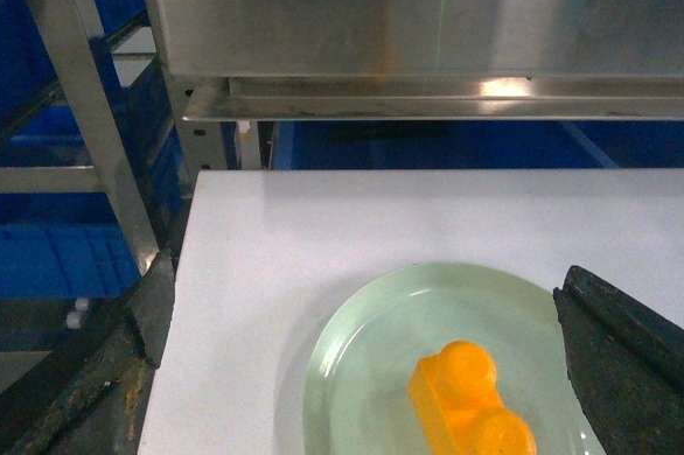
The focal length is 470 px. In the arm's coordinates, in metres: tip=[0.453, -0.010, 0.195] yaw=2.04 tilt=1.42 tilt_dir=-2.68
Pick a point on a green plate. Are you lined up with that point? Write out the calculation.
Green plate: pixel (427, 303)
Going straight down, the gripper lands: below the image
Offset right in the image ≈ 0.061 m
Offset up in the image ≈ 0.118 m
Image right, in the arm's axes = (cos(yaw), sin(yaw)) = (cos(2.04), sin(2.04)) = (-0.452, 0.892)
Image up, in the arm's axes = (-sin(yaw), cos(yaw)) = (-0.892, -0.452)
Move = offset right × image right + offset up × image up = 0.061 × (-0.452, 0.892) + 0.118 × (-0.892, -0.452) = (-0.133, 0.001) m
Target = tip + move = (0.453, -0.010) + (-0.133, 0.001) = (0.320, -0.009) m
Length of the move = √((-0.133)² + 0.001²) = 0.133 m
Lined up (within 0.02 m)? 0.133 ≥ 0.02, so no
